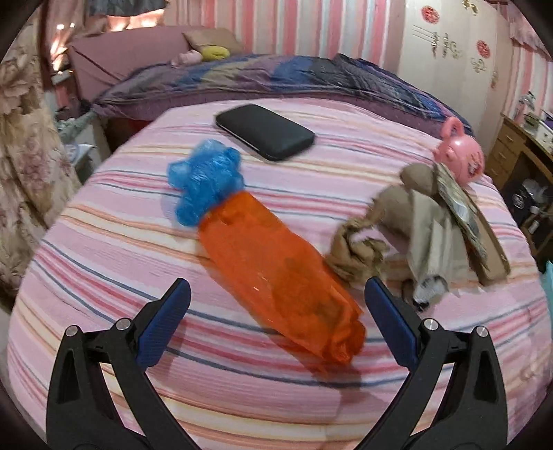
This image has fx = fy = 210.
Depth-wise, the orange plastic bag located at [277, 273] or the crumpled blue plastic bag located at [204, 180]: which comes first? orange plastic bag
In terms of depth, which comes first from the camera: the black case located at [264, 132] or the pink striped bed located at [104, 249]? pink striped bed
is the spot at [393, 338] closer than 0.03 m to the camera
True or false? false
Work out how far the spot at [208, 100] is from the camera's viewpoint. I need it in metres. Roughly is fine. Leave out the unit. 0.77
